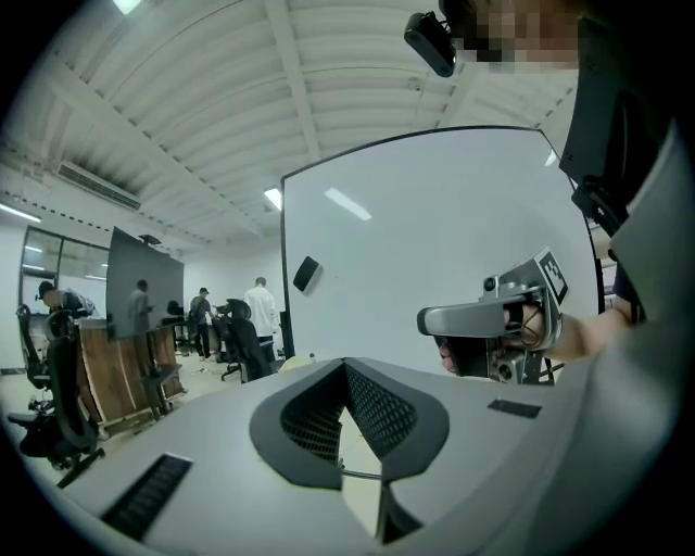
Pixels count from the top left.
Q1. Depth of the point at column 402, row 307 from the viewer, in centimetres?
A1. 45.2

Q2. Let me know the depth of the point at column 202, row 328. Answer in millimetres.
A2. 2622

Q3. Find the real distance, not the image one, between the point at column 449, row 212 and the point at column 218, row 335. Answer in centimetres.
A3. 306.3

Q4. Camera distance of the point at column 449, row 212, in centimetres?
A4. 42.7

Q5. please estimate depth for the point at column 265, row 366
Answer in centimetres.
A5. 104.8

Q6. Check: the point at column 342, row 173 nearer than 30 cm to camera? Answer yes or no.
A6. no

